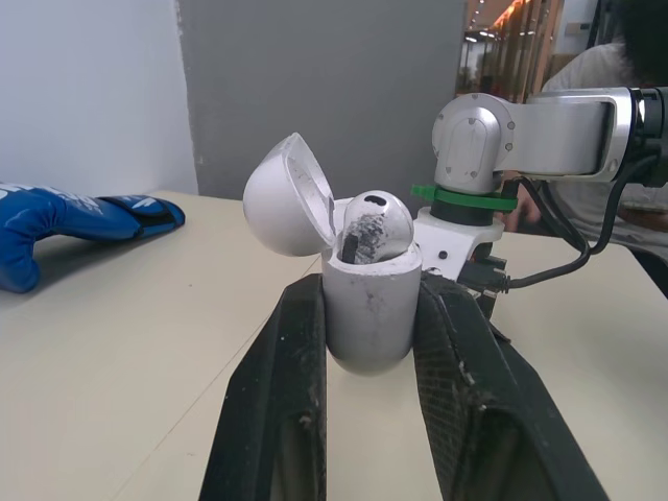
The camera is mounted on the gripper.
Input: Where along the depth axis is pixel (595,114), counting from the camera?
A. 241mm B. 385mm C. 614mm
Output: A. 241mm
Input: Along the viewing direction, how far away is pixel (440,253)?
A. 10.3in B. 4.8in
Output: A. 10.3in
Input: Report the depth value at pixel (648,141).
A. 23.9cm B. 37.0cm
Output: A. 23.9cm
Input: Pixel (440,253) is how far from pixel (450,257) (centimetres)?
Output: 0.7cm
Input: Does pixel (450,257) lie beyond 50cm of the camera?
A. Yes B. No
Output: B. No
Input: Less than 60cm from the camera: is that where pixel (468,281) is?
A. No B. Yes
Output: B. Yes
